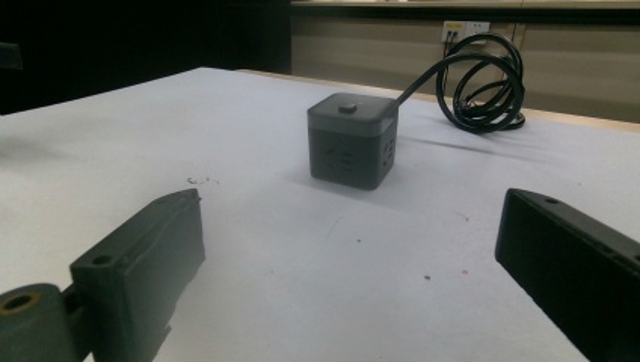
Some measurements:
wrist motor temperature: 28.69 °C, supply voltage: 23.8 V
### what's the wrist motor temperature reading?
the wrist motor is at 28.69 °C.

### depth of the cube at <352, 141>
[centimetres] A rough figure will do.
24cm.

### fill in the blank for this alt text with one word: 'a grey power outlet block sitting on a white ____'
table

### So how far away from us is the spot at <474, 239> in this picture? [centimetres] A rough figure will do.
20cm.

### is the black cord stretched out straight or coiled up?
most of it is coiled up in loops.

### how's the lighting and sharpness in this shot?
dim and a bit soft

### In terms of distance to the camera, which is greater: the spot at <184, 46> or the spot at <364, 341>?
The spot at <184, 46>.

